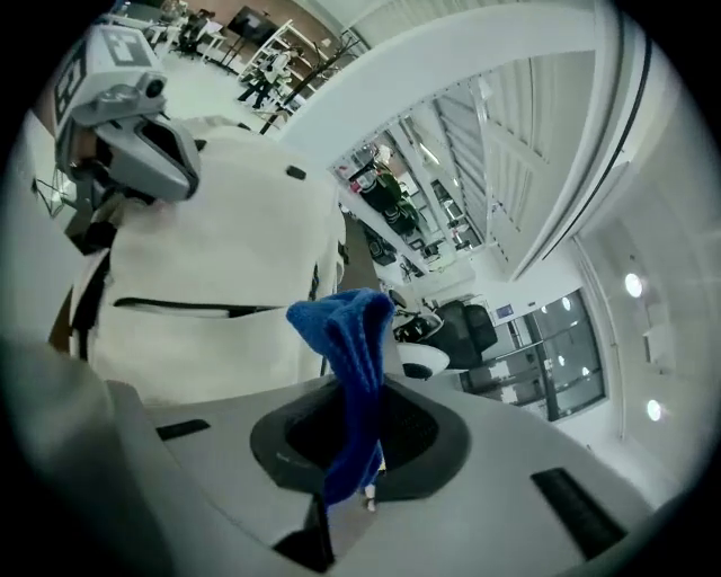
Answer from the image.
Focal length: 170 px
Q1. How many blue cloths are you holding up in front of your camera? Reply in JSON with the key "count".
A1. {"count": 1}

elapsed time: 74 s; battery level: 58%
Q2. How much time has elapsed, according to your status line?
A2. 74 seconds

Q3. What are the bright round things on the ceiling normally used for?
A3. Lighting the room

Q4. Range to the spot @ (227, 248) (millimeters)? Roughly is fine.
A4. 147

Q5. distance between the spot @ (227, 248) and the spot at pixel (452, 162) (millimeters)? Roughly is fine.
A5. 1939

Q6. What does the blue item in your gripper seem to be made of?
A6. Soft fabric

